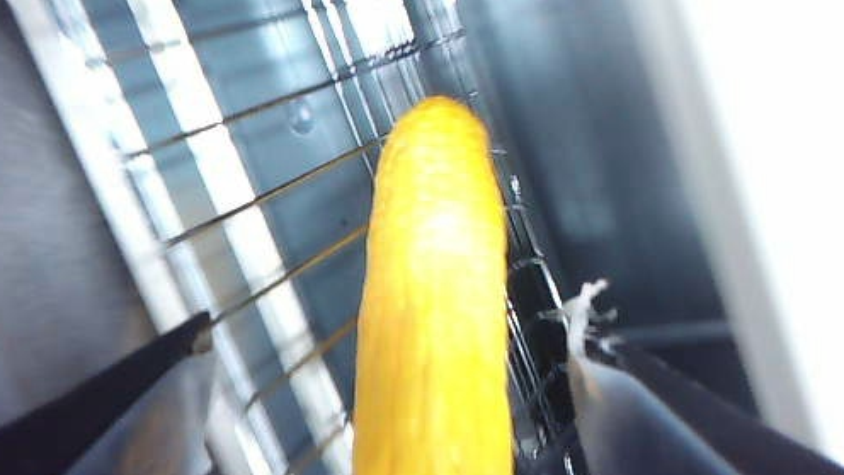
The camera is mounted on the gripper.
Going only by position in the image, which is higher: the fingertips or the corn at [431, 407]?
the fingertips
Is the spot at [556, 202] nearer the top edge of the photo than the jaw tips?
yes
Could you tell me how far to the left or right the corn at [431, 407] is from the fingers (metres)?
right 0.005
